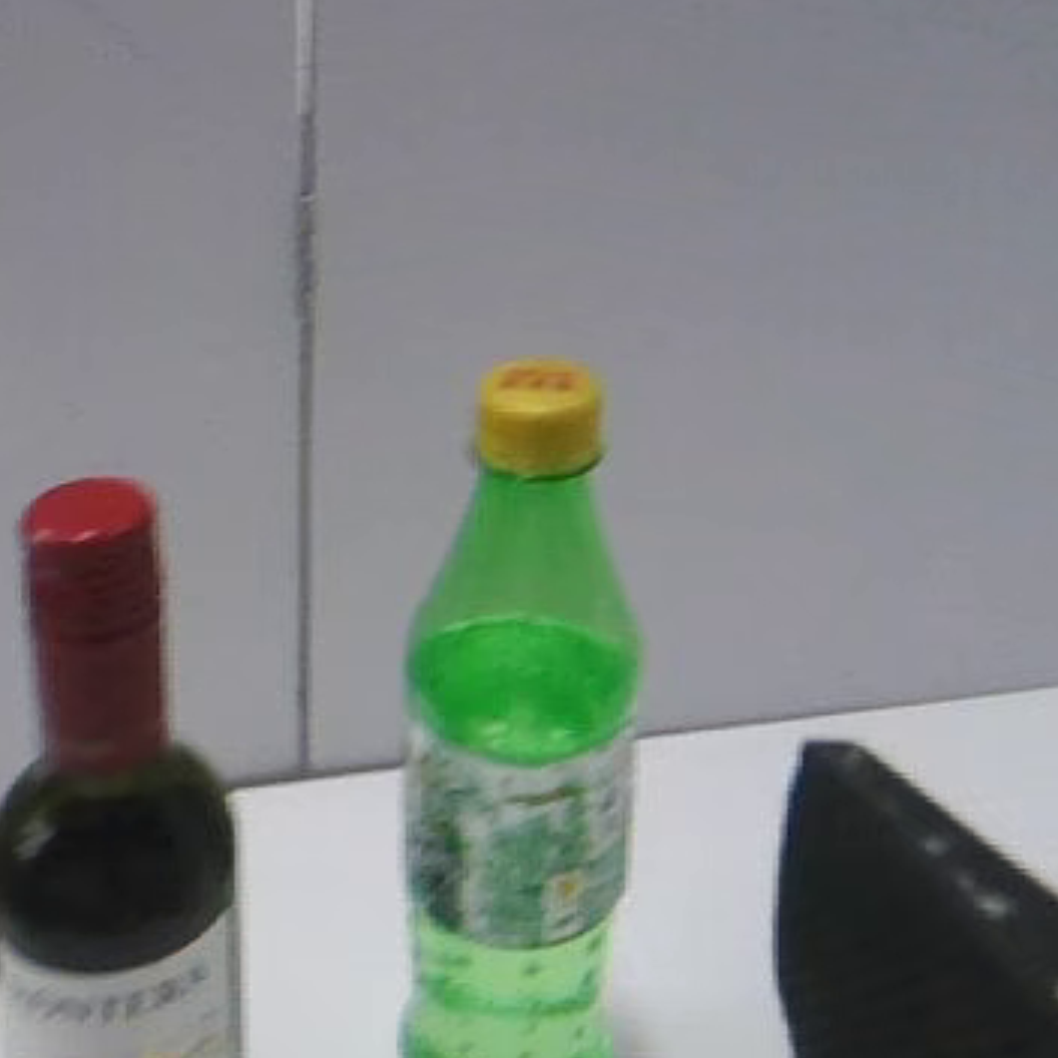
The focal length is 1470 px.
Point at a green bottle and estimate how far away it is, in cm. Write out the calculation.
Position in the image: (521, 804)
Edge pixels: (407, 775), (633, 780)
Size in pixels = sqrt((633 - 407)^2 + (780 - 775)^2) = 226 px
Real size ≈ 5.7 cm
Depth = focal length * real size / size in pixels = 1470 * 5.7 / 226 = 37.1 cm
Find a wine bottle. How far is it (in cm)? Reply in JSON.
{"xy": [115, 894], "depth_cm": 31.4}
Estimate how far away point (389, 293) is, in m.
0.507
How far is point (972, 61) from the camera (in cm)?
50.1
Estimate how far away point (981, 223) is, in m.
0.528
